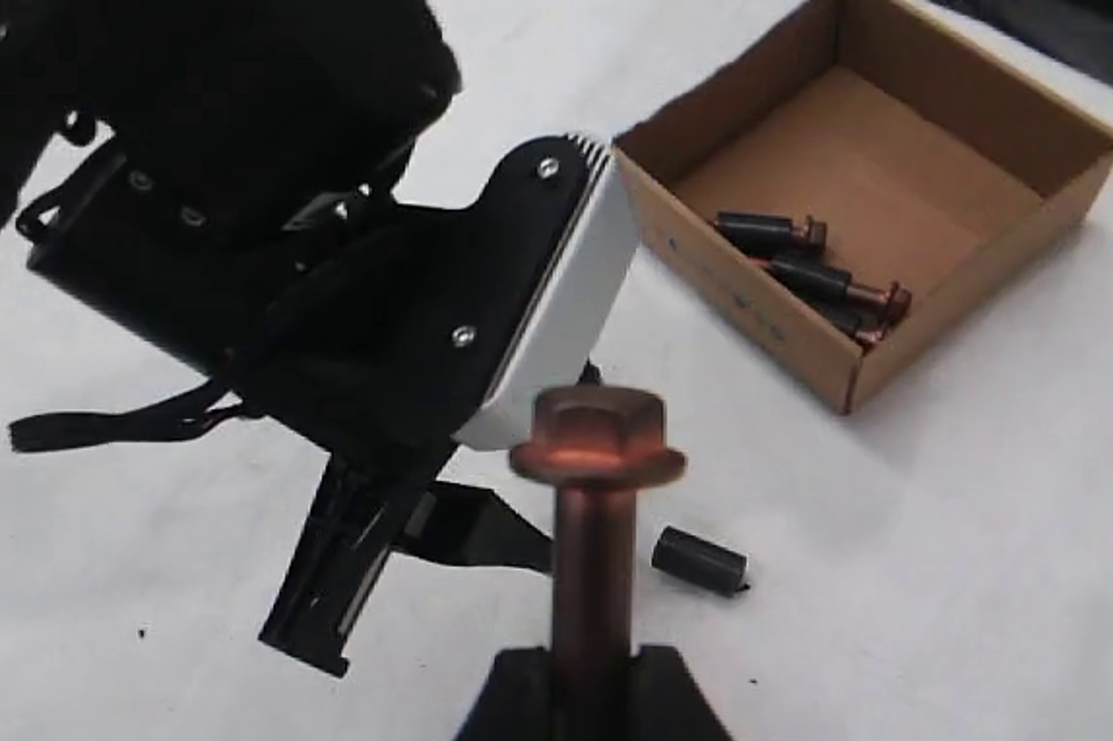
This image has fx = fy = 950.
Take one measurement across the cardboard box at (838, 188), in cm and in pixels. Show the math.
Physical size ~ 15.2 cm
Edge pixels: (707, 300), (991, 59)
Size in pixels = sqrt((991 - 707)**2 + (300 - 59)**2) = 372 px
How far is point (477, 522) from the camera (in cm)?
23.8
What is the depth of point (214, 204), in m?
0.161
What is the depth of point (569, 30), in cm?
50.4
